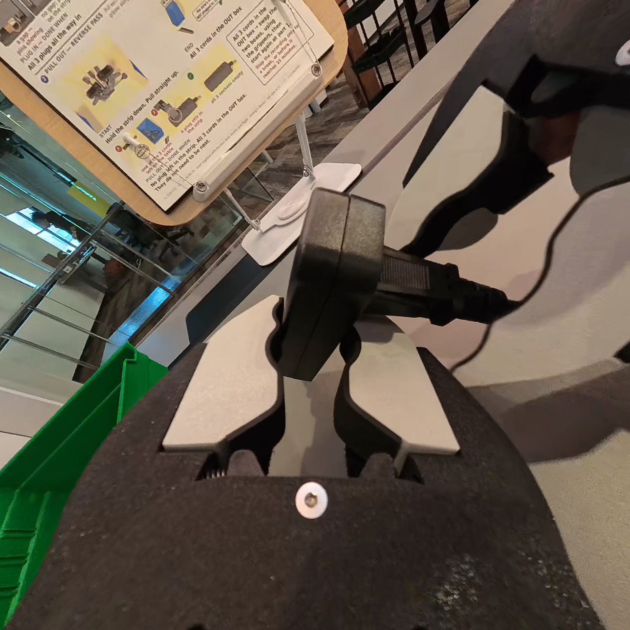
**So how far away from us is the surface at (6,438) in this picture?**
231.2 centimetres

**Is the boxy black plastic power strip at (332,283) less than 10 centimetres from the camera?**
Yes

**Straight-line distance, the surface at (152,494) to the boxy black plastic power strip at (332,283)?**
6.2 centimetres

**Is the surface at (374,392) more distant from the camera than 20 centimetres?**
No

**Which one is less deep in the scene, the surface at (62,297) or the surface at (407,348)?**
The surface at (407,348)

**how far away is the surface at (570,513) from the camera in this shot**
12.0 centimetres

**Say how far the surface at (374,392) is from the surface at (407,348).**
2.5 centimetres

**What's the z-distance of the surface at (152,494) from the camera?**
5.3 centimetres

